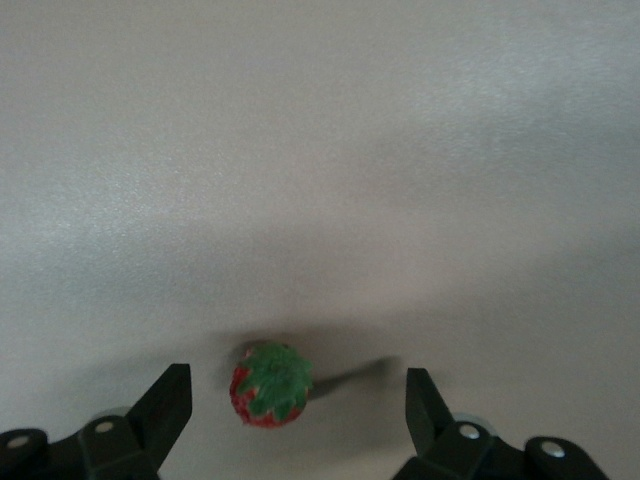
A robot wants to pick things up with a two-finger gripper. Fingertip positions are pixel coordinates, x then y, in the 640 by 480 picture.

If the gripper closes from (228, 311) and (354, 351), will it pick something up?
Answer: No

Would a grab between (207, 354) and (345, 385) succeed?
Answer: Yes

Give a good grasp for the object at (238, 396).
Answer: [[215, 349], [335, 396]]

